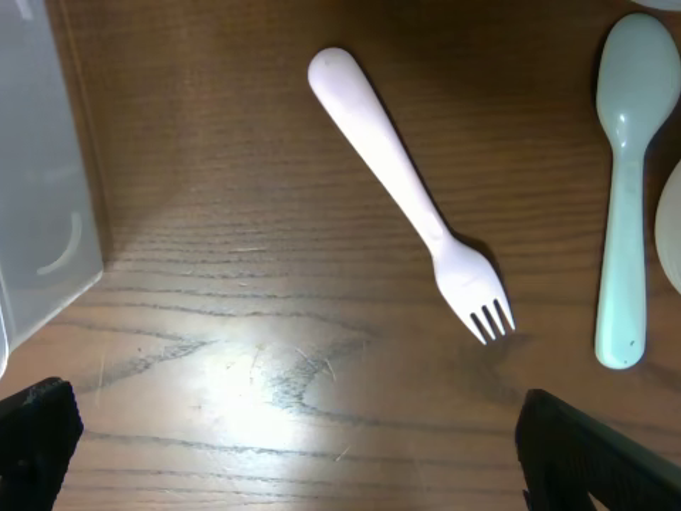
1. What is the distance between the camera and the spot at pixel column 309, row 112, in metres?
0.210 metres
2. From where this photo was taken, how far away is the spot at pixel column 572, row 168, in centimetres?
22.1 centimetres
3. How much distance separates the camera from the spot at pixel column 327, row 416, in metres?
0.247 metres
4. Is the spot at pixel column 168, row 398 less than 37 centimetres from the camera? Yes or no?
yes
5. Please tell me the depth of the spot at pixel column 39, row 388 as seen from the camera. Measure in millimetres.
84 millimetres
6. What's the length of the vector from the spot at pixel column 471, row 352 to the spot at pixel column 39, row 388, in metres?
0.202 metres
